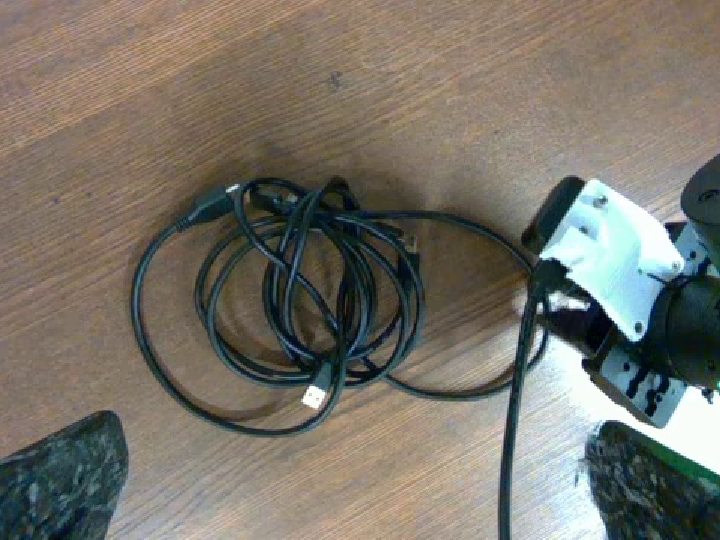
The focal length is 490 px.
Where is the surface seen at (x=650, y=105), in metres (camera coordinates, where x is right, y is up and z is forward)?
(0.228, 0.129, 0.376)

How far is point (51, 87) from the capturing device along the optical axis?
32.6 cm

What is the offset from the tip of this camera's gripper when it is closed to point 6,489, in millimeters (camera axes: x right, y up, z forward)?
(-47, 5, -31)

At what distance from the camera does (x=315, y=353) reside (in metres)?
0.338

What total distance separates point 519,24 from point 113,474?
1.275ft

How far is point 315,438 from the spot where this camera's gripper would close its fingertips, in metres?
0.275

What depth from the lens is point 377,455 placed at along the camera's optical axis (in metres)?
0.359

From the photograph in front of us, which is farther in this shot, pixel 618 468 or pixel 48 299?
pixel 48 299

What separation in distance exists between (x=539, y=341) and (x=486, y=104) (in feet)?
0.603

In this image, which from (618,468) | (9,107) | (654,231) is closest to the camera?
(618,468)

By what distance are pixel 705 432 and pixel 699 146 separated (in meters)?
0.234

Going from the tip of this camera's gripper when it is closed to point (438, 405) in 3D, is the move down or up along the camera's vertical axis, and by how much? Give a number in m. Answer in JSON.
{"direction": "down", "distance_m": 0.068}

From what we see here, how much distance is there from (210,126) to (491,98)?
0.205 meters

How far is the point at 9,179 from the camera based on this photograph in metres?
0.325

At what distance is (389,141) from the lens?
0.353 metres

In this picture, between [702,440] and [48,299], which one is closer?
[48,299]

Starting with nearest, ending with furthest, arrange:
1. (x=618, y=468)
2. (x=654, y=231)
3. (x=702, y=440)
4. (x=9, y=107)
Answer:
(x=618, y=468) < (x=654, y=231) < (x=9, y=107) < (x=702, y=440)

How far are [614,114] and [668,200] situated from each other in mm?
81

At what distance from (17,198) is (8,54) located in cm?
9.5

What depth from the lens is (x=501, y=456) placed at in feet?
1.211

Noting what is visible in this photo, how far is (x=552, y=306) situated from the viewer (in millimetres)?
303

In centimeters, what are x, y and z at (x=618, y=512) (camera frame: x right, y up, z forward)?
(4.7, -4.4, 8.6)

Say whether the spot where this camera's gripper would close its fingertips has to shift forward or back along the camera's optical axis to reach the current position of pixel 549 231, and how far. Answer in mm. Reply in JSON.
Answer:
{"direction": "forward", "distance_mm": 149}

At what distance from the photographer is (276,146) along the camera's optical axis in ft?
1.130

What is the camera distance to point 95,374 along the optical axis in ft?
1.098

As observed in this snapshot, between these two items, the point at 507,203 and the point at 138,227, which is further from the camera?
the point at 507,203

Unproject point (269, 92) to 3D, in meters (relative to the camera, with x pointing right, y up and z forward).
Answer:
(-0.064, 0.125, 0.343)
